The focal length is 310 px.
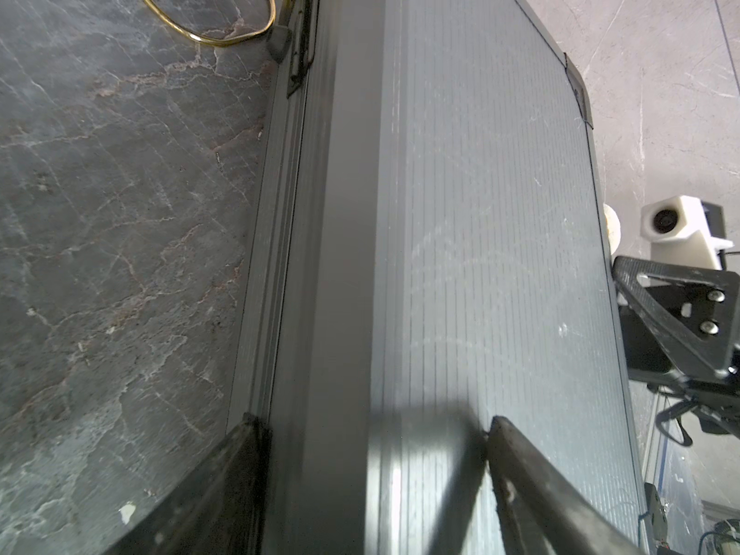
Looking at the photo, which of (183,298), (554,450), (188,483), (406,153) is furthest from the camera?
(183,298)

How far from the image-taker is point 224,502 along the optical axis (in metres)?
0.068

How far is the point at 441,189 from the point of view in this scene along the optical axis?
96 mm

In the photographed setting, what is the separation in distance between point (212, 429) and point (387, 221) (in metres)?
0.122

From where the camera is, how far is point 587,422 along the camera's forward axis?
0.458 ft

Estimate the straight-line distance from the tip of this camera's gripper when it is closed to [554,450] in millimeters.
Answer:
71

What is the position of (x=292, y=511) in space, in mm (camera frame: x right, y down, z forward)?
(-17, 47, 68)

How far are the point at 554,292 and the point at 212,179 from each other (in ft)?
0.558

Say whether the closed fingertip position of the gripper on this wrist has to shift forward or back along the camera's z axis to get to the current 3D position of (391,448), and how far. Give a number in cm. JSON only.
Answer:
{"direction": "back", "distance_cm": 3.0}

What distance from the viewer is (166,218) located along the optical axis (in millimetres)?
140

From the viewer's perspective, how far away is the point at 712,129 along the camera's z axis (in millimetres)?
422

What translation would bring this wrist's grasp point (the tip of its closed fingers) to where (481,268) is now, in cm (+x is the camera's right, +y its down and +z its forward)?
(3.7, -5.1, 0.6)

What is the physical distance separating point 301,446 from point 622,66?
64.0cm

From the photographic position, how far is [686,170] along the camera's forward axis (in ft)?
1.497

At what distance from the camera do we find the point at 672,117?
443 millimetres

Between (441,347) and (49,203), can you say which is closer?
(441,347)

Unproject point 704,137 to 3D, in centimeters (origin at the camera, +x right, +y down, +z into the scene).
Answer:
(47.3, -18.6, 43.0)

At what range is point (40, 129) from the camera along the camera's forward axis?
119mm

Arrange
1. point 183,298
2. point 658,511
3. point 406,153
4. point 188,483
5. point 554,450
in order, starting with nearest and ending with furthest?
point 188,483 < point 406,153 < point 554,450 < point 183,298 < point 658,511

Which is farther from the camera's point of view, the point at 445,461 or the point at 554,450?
the point at 554,450

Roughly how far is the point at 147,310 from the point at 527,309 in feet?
0.506

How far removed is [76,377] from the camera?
0.115 metres

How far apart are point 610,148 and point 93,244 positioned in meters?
0.658

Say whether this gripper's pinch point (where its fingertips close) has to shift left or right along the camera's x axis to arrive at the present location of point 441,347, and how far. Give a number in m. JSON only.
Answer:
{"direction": "right", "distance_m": 0.019}

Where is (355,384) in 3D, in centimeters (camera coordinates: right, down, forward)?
(-0.3, 2.1, 6.7)

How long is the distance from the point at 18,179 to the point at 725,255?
15.14 inches
